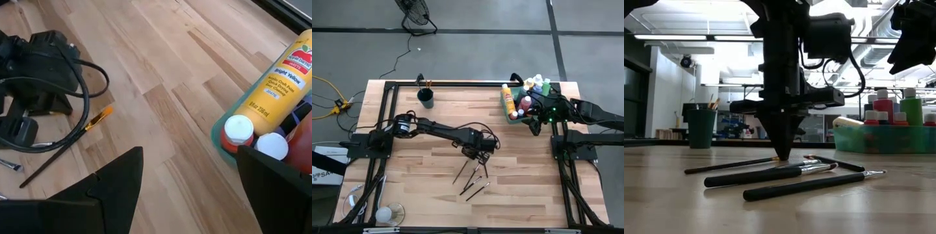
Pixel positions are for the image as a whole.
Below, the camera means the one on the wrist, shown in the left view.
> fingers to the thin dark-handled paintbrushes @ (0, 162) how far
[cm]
38.0 centimeters
